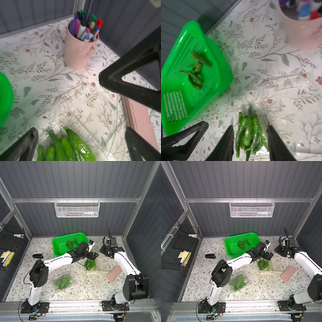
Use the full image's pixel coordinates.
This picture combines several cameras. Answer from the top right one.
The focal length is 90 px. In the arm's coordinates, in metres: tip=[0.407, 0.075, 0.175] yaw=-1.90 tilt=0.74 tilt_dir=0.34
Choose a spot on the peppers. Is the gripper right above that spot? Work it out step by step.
Peppers: pixel (249, 130)
Going straight down, the gripper lands at: (252, 130)
Gap right in the picture ≈ -0.080 m
Gap up in the picture ≈ -0.064 m
Picture right, in the arm's axes = (cos(yaw), sin(yaw)) = (cos(-1.90), sin(-1.90)) = (-0.323, -0.946)
Picture up, in the arm's axes = (-sin(yaw), cos(yaw)) = (0.946, -0.323)
Move = gap right * picture right + gap up * picture up = -0.080 * (-0.323, -0.946) + (-0.064) * (0.946, -0.323) = (-0.035, 0.096) m
Target = tip + move = (0.407, 0.075) + (-0.035, 0.096) = (0.372, 0.171) m
Distance to move = sqrt((-0.035)^2 + 0.096^2) = 0.102 m
Lined up (within 0.02 m)? 0.102 >= 0.02, so no
